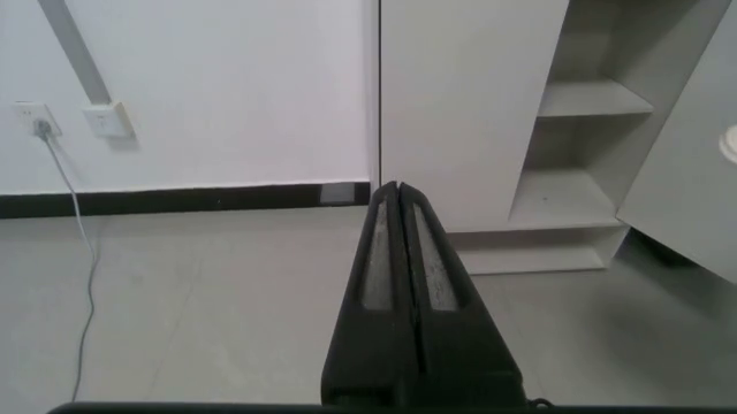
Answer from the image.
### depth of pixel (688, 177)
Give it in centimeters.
Close to 54.3 centimeters.

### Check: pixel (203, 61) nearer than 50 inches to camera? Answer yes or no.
Yes

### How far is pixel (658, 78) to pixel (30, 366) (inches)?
About 44.1 inches apart.

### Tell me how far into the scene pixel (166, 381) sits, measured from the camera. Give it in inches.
Roughly 23.7 inches.

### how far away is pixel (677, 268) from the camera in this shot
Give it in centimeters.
Approximately 75.4 centimeters.

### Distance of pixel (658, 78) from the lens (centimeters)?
It's 56.5 centimeters away.

